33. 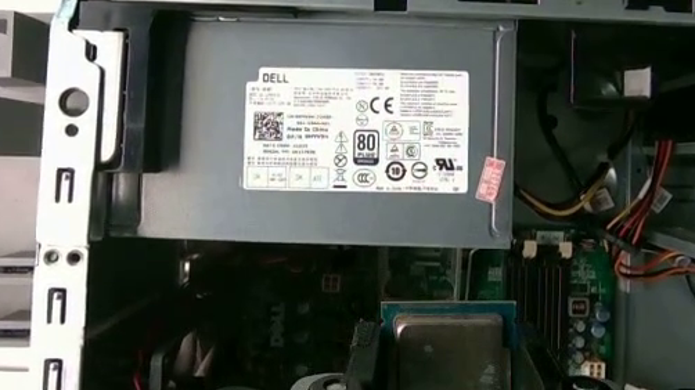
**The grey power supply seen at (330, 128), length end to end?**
~11.4 cm.

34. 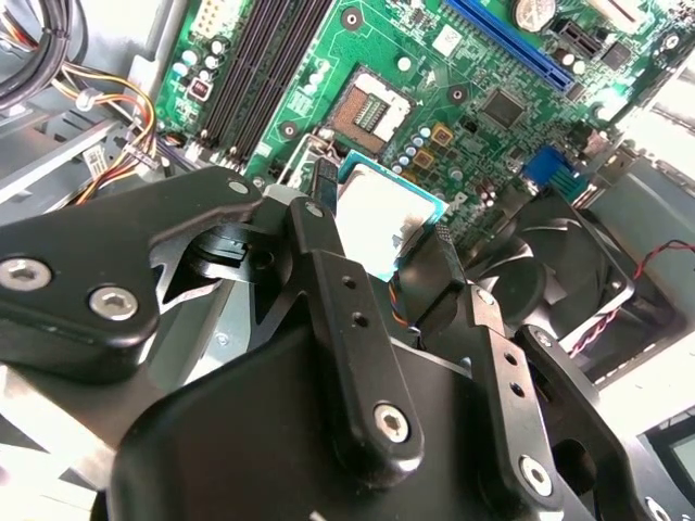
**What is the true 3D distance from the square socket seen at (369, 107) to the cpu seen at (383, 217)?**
~14.2 cm.

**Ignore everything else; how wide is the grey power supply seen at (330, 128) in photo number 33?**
~7.8 cm.

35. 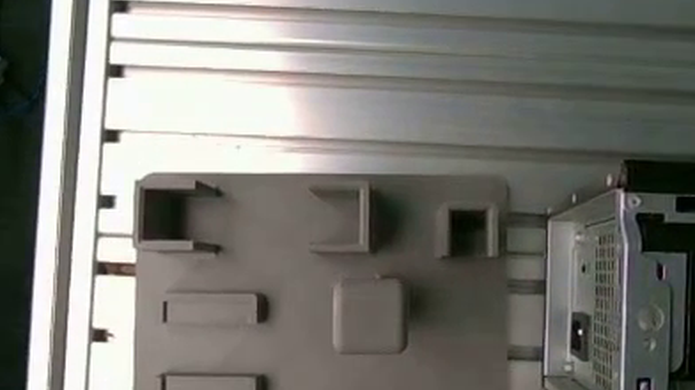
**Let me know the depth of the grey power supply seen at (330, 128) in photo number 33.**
~18.9 cm.

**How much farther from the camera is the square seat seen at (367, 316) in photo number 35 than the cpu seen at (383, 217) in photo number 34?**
12.9 cm.

